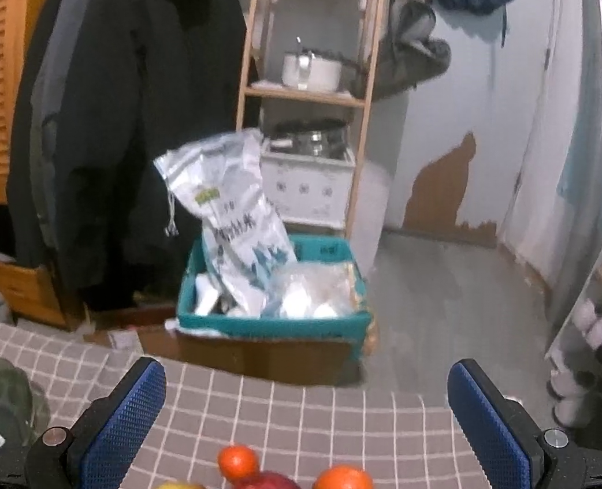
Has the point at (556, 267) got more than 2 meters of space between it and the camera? Nope.
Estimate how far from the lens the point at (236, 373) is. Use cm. 66.3 centimeters.
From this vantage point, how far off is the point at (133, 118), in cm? 59.8 centimeters.
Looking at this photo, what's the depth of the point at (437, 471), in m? 0.354 meters.
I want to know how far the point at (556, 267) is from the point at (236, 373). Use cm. 153.6 centimeters.
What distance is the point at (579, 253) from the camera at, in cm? 111.0 centimeters.
